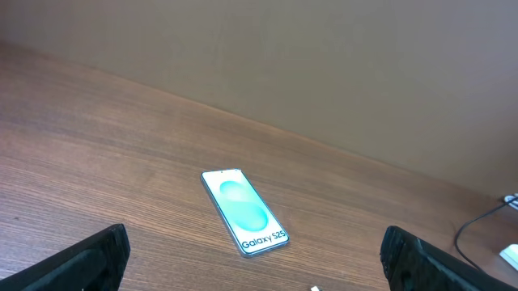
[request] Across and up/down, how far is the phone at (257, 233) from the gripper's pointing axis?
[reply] 0.002 m to the left, then 0.169 m down.
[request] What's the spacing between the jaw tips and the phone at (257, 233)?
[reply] 0.243 m.
